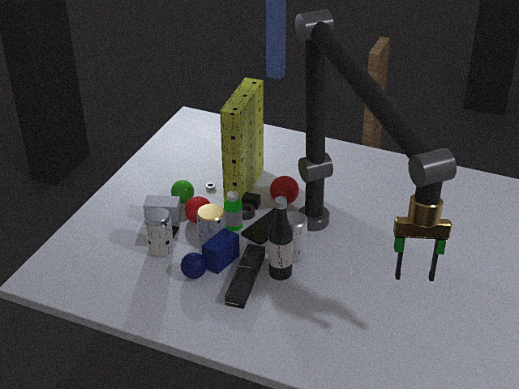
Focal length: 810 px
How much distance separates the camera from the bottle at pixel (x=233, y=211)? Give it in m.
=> 2.17 m
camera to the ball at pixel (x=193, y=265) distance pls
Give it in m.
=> 2.01 m
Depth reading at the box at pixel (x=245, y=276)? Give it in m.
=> 2.01 m
